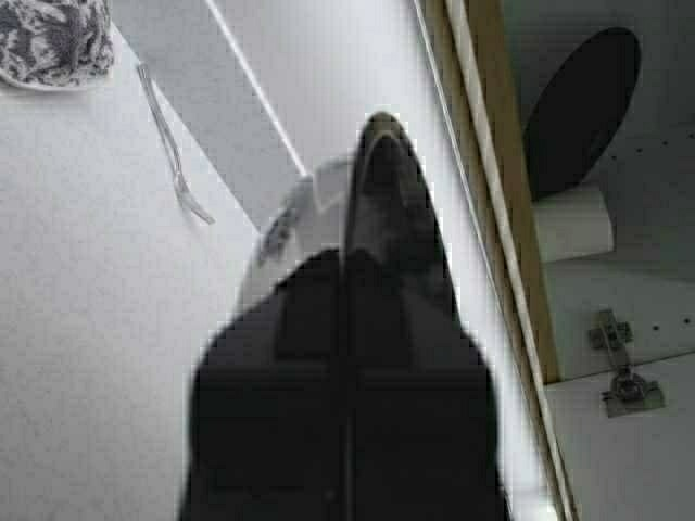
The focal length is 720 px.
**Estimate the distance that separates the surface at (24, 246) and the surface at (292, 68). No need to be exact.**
43 centimetres.

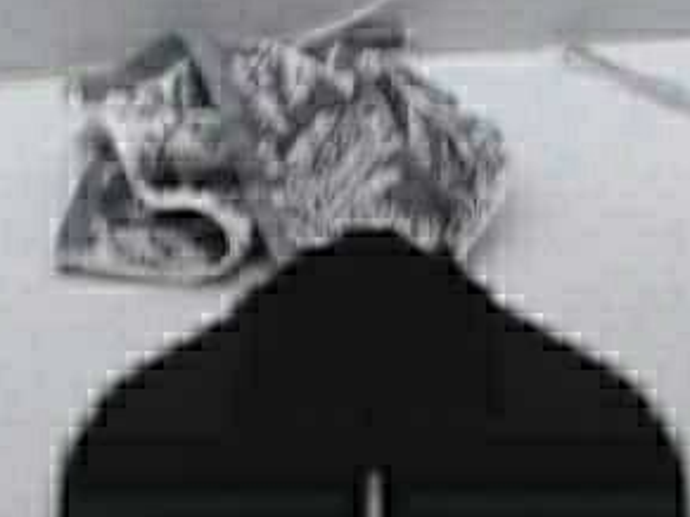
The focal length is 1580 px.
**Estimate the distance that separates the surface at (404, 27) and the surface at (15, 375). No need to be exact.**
30 centimetres.

